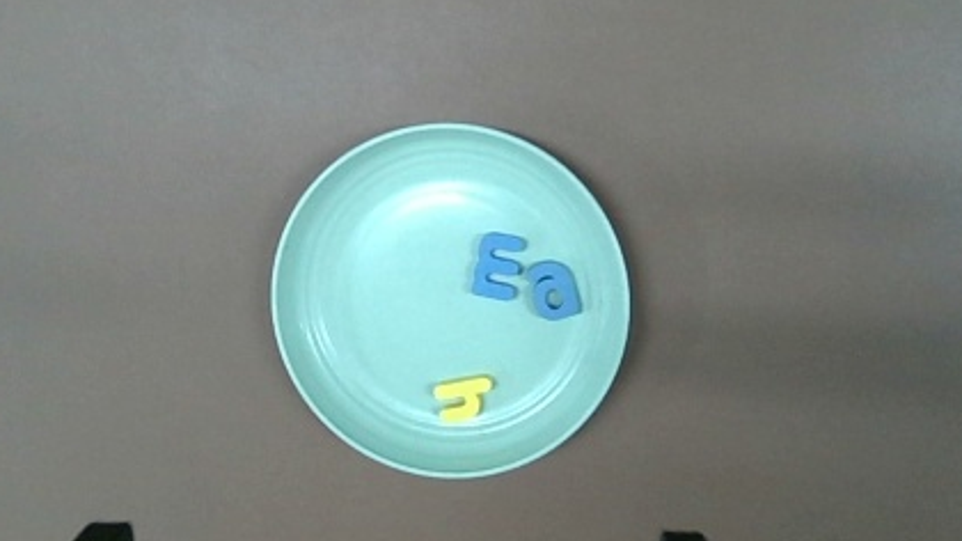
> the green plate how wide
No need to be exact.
8 inches
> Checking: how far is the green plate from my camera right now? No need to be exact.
20 inches
